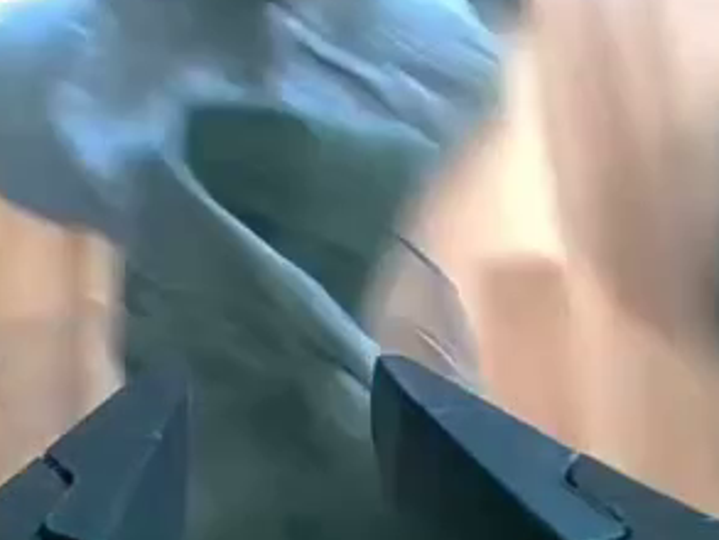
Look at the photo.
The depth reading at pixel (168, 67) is 33.4 cm.
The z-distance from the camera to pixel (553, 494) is 7.0 cm.
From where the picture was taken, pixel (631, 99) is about 35.0 cm away.
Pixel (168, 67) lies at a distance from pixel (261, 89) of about 5.9 cm.
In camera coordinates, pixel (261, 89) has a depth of 30.0 cm.
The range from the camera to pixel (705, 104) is 34.3 cm.
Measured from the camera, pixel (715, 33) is 34.8 cm away.
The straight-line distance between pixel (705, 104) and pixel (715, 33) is 3.1 cm.
